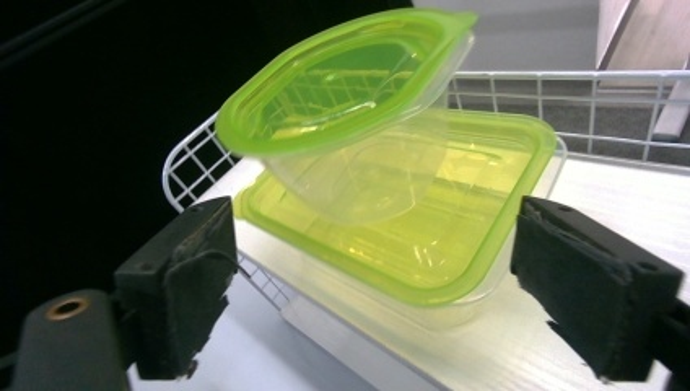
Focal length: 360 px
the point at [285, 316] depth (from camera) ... 0.434 m
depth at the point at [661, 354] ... 0.061 m
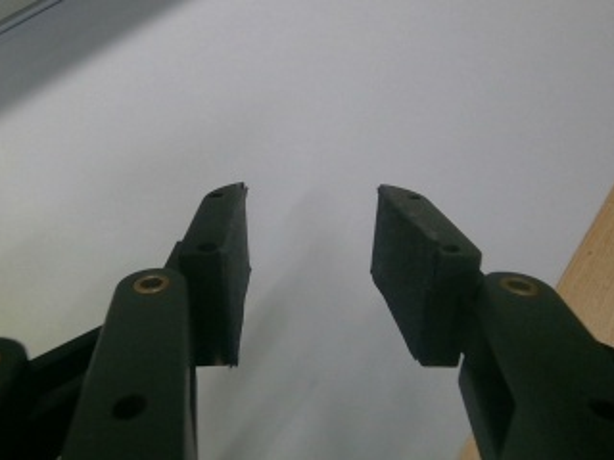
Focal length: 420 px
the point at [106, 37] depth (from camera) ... 0.189 m
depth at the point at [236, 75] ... 0.185 m
